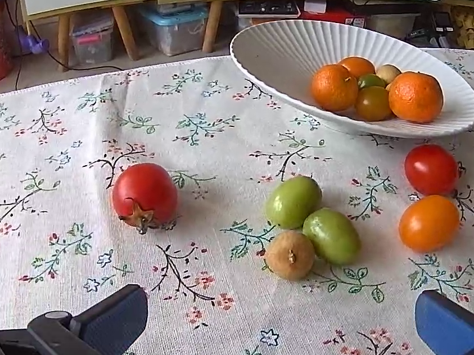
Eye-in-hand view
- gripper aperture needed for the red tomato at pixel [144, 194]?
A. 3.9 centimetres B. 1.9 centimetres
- A.
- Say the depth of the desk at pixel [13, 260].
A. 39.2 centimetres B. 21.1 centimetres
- B.
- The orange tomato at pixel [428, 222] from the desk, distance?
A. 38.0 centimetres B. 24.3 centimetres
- B.
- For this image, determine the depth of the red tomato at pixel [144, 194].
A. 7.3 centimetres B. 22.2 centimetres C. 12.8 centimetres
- B.
